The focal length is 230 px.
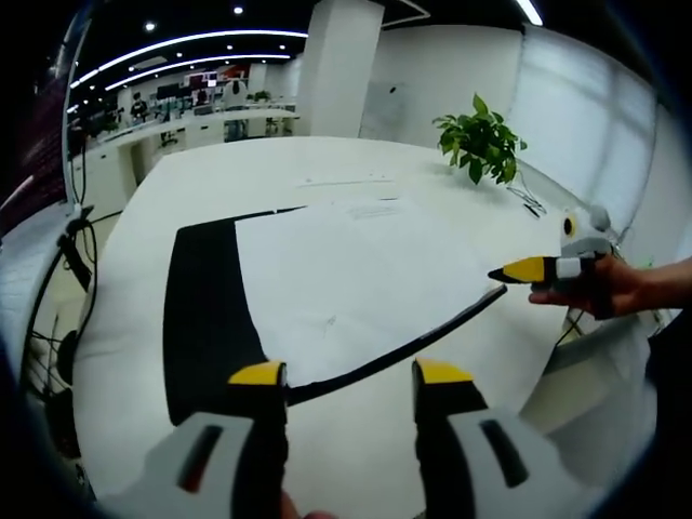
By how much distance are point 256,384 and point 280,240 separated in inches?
10.82

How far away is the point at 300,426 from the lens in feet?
0.493

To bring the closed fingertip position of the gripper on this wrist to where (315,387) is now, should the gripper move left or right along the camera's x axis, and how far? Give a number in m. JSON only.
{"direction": "left", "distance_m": 0.034}

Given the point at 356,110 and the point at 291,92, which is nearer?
the point at 356,110

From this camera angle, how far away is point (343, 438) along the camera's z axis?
0.147 metres

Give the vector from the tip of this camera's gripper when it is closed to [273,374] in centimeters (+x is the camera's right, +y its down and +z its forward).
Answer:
(-3.5, -1.1, -3.3)

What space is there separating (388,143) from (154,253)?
123.8cm

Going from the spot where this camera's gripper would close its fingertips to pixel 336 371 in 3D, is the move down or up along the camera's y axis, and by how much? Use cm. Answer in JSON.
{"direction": "down", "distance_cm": 4.5}

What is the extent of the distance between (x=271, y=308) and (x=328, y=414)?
0.416ft

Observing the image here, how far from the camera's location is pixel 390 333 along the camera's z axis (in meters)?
0.230

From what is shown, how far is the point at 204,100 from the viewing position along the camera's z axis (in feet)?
8.999

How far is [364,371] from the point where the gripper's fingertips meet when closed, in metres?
0.099

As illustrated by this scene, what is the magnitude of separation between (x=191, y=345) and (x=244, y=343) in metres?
0.061

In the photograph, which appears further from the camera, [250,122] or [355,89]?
[250,122]

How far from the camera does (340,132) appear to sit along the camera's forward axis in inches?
106.63

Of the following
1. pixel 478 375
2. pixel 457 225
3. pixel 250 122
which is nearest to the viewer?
pixel 478 375

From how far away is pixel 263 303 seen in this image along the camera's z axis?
0.239 meters

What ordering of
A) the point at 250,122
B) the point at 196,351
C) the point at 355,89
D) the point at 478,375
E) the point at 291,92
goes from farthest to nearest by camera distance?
the point at 291,92 > the point at 250,122 > the point at 355,89 > the point at 478,375 > the point at 196,351

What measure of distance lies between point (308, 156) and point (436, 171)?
20.40 inches

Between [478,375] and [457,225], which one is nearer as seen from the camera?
[478,375]

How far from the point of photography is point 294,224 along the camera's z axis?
365 millimetres

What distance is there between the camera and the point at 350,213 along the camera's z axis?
1.344 feet

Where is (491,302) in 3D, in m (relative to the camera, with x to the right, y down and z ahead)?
(0.221, 0.066, 0.300)

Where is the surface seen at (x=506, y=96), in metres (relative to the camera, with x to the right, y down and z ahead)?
(1.700, -1.756, 1.524)

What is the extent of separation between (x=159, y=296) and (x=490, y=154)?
0.949m

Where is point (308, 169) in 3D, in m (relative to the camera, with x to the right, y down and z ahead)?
(-0.113, -0.253, 0.598)

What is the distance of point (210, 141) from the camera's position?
5.483ft
